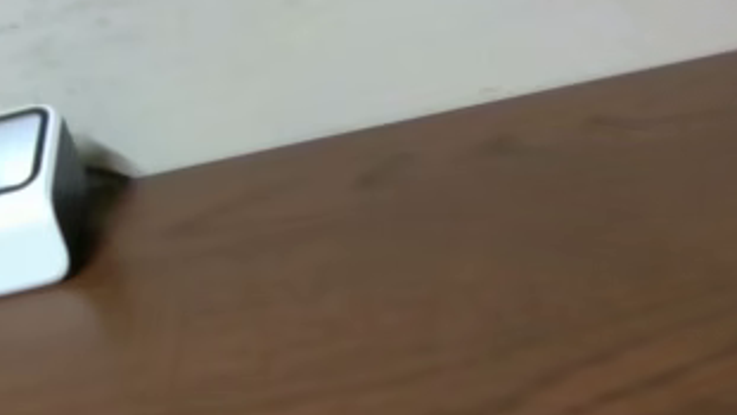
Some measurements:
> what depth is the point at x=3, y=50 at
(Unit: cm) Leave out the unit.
56.1
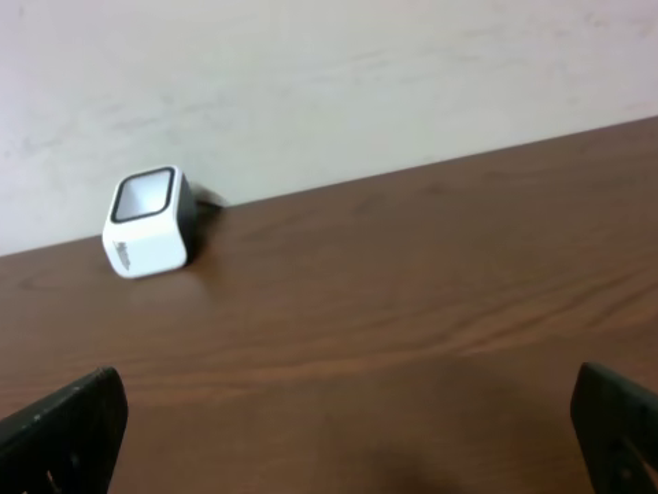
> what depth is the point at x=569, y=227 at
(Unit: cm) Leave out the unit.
39.2
